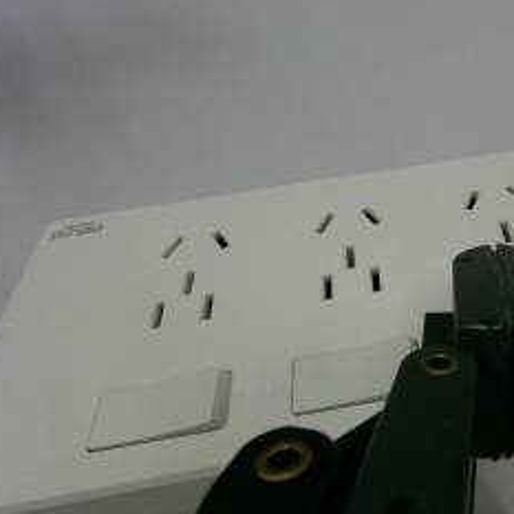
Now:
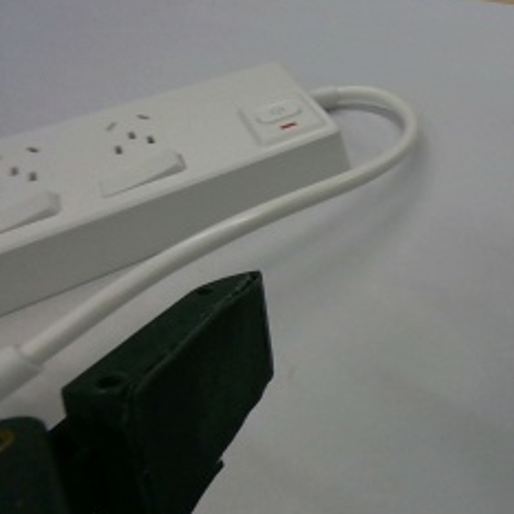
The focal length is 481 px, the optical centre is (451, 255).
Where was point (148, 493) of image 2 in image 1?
on the gripper
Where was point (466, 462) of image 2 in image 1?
out of view
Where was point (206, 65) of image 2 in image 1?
out of view
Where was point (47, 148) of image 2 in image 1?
[392, 221]
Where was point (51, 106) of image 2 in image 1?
[358, 94]
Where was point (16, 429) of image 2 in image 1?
on the gripper
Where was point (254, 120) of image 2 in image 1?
out of view
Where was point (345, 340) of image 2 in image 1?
out of view
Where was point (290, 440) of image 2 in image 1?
out of view
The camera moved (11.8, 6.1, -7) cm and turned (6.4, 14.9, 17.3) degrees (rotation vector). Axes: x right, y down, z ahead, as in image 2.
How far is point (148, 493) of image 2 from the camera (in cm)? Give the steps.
Match in image 1: it moves with the camera, so can't triangulate
Depth by eye ≈ 6.0 cm
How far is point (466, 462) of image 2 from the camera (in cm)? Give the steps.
Match in image 1: out of view, so can't triangulate
Depth by eye ≈ 12.4 cm
